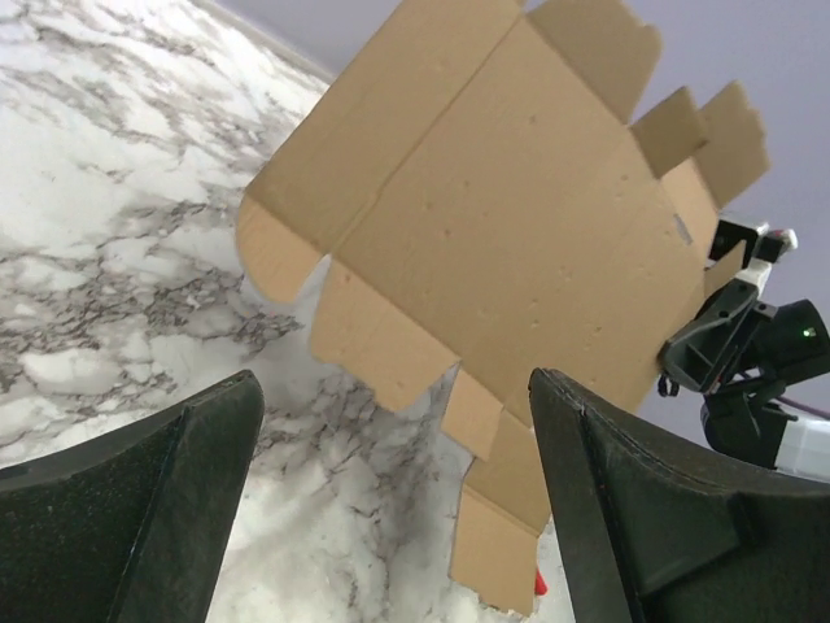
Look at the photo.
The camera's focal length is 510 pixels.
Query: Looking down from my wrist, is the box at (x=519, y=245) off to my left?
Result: no
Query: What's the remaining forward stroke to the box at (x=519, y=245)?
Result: 12.2cm
